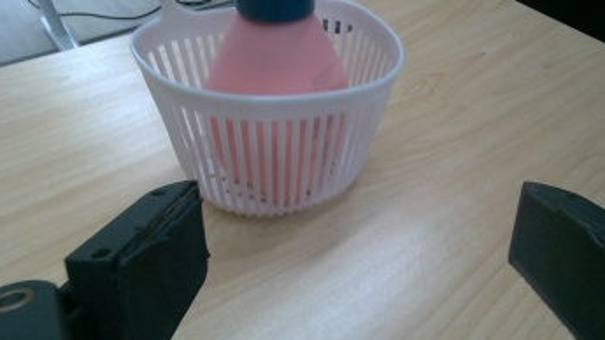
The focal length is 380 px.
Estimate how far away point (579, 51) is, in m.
0.425
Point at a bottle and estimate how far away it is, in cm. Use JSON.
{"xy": [276, 56], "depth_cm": 17.8}
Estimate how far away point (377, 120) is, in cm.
22.1
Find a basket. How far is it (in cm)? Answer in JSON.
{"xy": [269, 162], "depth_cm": 20.0}
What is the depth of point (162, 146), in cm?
27.5
